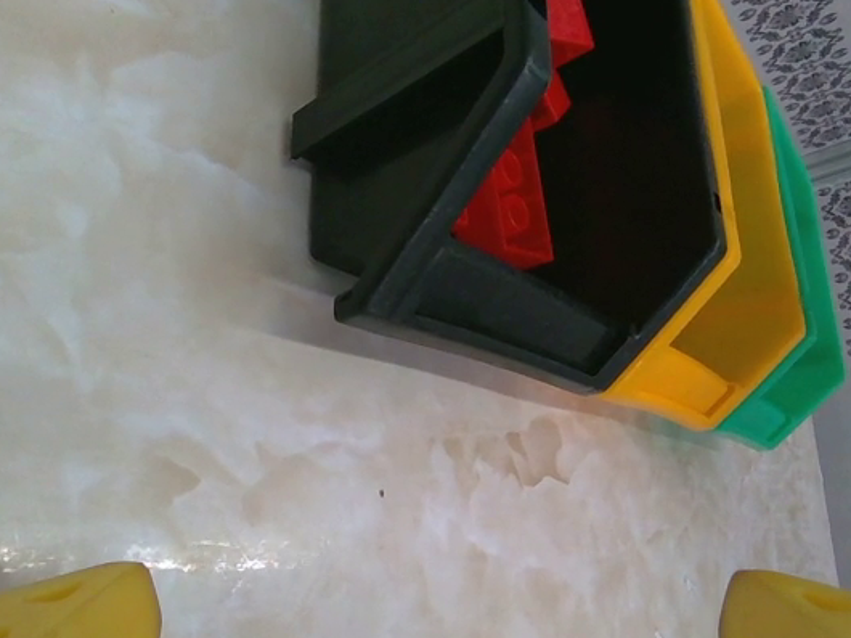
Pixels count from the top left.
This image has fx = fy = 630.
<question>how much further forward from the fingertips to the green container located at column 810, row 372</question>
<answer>About 28.3cm</answer>
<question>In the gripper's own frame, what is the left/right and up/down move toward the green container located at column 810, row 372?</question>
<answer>23.1cm to the right, 10.1cm down</answer>
